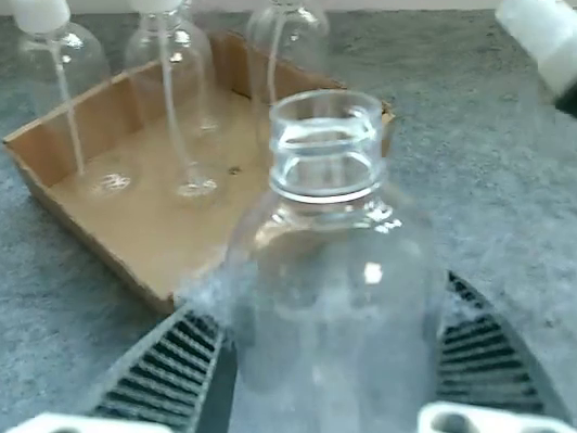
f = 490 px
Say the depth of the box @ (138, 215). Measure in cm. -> 27.6
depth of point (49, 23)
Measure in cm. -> 20.9
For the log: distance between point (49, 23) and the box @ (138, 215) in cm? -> 10.8
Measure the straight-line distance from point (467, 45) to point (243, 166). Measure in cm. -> 21.1
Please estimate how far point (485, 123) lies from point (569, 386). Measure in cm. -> 17.3
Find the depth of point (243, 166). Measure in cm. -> 29.9
